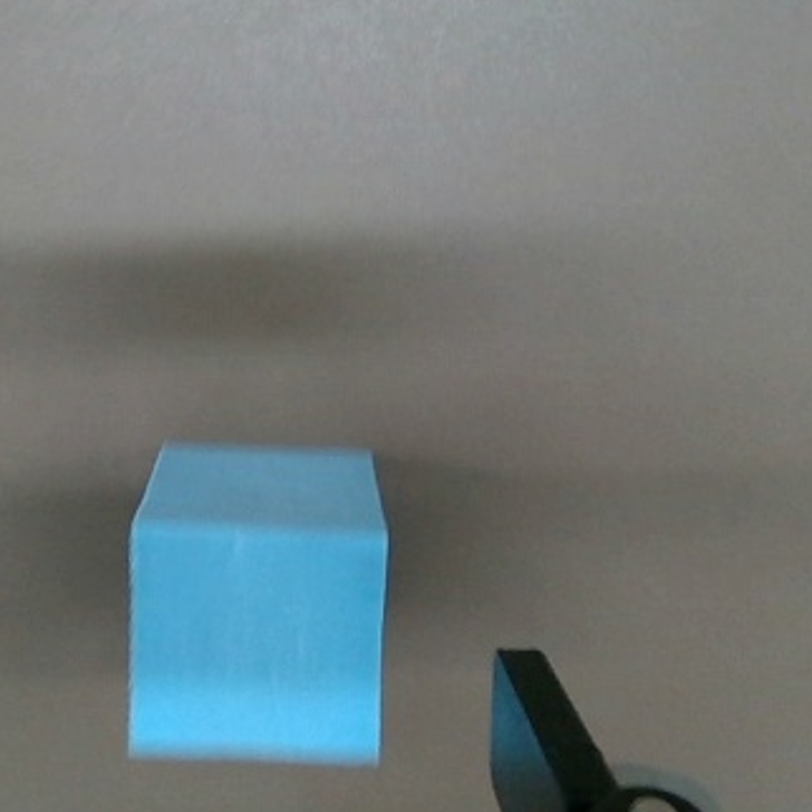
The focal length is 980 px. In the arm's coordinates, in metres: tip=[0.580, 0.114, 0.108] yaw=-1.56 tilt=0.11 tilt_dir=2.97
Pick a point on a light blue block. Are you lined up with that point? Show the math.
Light blue block: at (258, 603)
Spot straight below the gripper: (231, 507)
Offset right in the picture ≈ 0.006 m
Offset up in the picture ≈ -0.021 m
Picture right, in the arm's axes = (cos(yaw), sin(yaw)) = (cos(-1.56), sin(-1.56)) = (0.011, -1.000)
Picture up, in the arm's axes = (-sin(yaw), cos(yaw)) = (1.000, 0.011)
Move = offset right * picture right + offset up * picture up = 0.006 * (0.011, -1.000) + (-0.021) * (1.000, 0.011) = (-0.021, -0.006) m
New position = tip + move = (0.580, 0.114) + (-0.021, -0.006) = (0.559, 0.108) m
Length of the move = sqrt((-0.021)^2 + (-0.006)^2) = 0.022 m
Lined up (within 0.02 m)? 0.022 >= 0.02, so no
